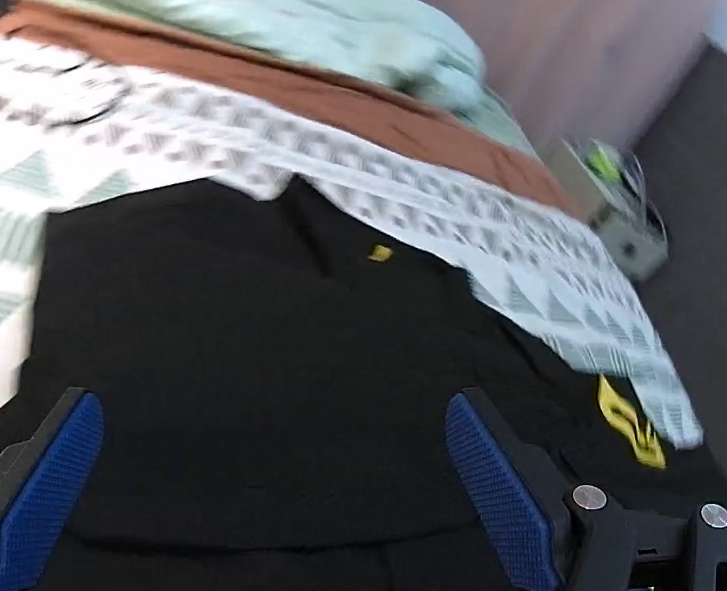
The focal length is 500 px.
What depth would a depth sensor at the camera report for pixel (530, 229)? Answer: That's 30.1 inches.
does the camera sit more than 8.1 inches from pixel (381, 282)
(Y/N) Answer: Y.
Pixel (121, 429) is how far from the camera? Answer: Pixel (121, 429) sits about 9.6 inches away.
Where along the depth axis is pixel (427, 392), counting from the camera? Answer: 15.6 inches or so.
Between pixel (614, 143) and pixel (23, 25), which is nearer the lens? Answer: The nearer one is pixel (23, 25).
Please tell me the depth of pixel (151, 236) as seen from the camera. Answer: 13.6 inches.
